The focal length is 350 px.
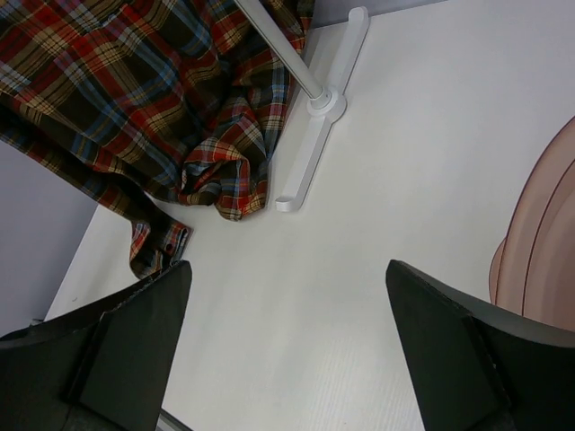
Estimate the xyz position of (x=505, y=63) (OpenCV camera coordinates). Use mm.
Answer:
(273, -199, 444)

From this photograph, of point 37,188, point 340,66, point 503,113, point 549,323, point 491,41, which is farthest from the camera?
point 37,188

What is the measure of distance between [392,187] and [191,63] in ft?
1.17

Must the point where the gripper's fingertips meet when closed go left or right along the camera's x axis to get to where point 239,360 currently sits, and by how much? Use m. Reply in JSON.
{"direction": "left", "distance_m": 0.069}

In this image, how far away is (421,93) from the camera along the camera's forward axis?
1.606ft

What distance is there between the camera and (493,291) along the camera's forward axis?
261 mm

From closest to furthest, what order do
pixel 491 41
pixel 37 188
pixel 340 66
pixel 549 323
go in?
1. pixel 549 323
2. pixel 491 41
3. pixel 340 66
4. pixel 37 188

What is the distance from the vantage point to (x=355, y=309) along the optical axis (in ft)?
1.39

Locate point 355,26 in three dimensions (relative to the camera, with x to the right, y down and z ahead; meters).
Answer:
(0.107, -0.320, 0.580)

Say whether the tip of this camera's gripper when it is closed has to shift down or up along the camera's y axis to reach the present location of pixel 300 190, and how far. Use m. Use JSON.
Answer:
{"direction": "up", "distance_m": 0.061}

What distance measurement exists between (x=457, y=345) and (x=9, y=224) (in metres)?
0.91

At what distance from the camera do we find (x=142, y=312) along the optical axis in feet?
0.34

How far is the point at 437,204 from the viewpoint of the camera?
42.1 cm

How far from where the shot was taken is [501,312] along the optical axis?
3.43 inches

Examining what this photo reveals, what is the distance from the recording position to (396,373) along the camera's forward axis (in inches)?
14.77

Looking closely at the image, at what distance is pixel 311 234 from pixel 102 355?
421 millimetres

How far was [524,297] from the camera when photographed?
25.9 centimetres

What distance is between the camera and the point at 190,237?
2.042 feet

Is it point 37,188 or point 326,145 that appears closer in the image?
point 326,145

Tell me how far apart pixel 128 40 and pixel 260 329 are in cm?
42.3

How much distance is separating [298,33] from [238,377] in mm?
547

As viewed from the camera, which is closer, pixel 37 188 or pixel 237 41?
pixel 237 41

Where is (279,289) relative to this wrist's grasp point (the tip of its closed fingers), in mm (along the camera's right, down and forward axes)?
(-14, 78, 339)

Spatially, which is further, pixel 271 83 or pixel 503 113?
pixel 271 83

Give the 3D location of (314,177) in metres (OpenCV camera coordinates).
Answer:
(0.036, -0.063, 0.530)

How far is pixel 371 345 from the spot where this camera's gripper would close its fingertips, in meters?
0.29

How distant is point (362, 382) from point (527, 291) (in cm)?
20.6
